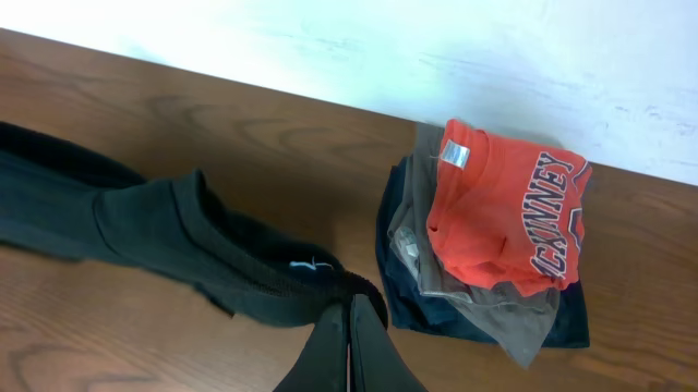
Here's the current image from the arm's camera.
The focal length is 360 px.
In this shot, the vertical image direction of the garment @ (x=509, y=240) with respect to the navy cloth @ (x=422, y=314) is up.
Answer: to be horizontally centred in the photo, the garment @ (x=509, y=240) moves left.
